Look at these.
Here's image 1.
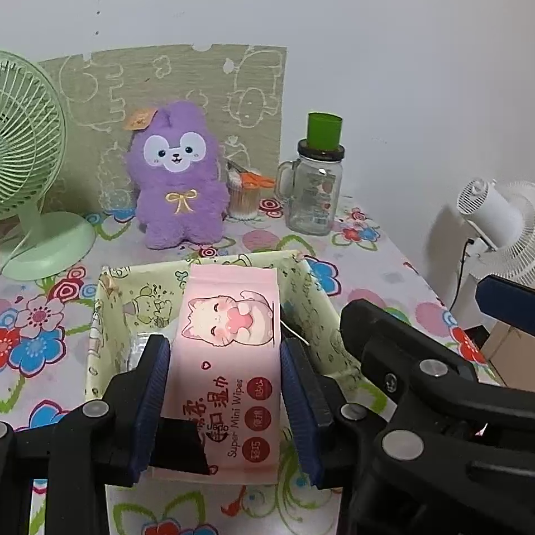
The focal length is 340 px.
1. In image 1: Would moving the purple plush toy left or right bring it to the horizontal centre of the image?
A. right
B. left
A.
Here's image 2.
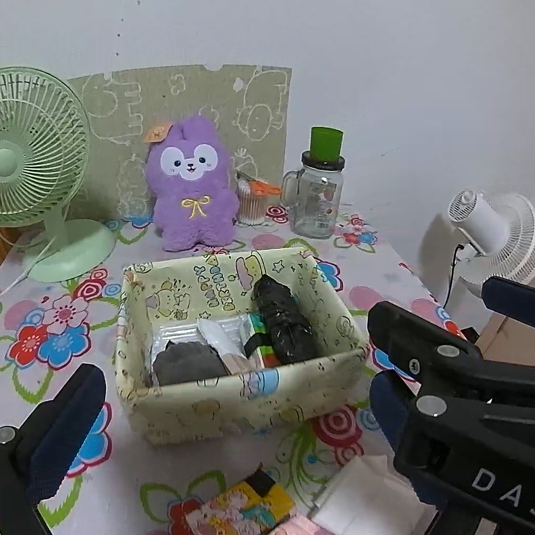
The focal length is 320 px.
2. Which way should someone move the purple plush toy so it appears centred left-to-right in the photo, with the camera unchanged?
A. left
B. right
B.
